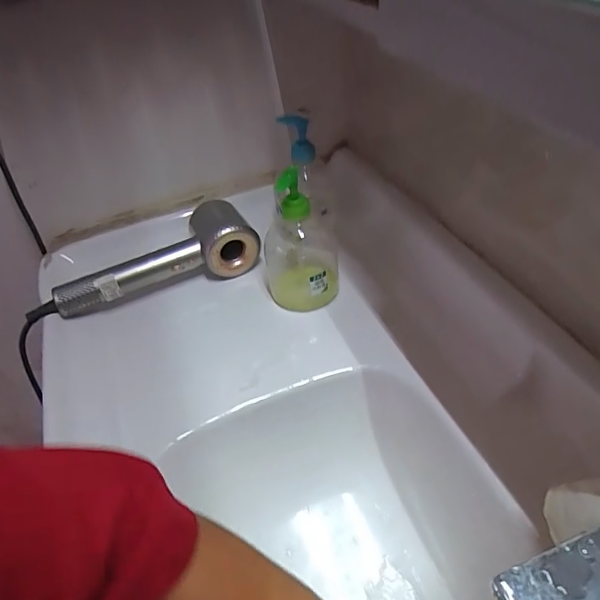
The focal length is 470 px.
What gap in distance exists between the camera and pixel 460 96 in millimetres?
599

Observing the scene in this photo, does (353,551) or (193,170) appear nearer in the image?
(353,551)

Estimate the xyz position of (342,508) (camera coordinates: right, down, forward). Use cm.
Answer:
(4.4, 21.5, 48.1)

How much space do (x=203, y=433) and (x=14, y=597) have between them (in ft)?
0.880

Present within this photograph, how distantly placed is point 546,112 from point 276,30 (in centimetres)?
37.1

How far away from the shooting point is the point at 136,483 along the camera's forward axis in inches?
10.29

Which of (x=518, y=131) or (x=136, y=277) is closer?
(x=136, y=277)

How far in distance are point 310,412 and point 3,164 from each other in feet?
1.525

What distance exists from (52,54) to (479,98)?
544 mm

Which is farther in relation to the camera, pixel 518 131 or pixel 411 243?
pixel 518 131

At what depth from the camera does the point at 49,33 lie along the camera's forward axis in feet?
1.743

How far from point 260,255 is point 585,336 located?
410mm

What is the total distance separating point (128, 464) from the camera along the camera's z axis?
10.58 inches

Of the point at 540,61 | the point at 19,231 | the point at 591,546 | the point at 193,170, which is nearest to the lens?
the point at 591,546

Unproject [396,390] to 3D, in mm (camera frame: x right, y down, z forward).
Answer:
(98, 92, 476)

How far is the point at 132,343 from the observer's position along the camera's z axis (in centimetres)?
63.0

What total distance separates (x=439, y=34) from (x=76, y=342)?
1.843ft

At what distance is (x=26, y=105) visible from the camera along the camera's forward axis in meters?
0.718

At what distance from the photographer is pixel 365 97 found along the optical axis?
2.089ft

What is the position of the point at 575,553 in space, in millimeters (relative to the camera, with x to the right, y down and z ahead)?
(142, 131, 241)

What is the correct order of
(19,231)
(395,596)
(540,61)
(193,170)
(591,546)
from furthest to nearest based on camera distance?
(193,170), (19,231), (540,61), (395,596), (591,546)

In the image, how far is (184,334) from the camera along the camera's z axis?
64.6 cm

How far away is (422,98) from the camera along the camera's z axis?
23.12 inches
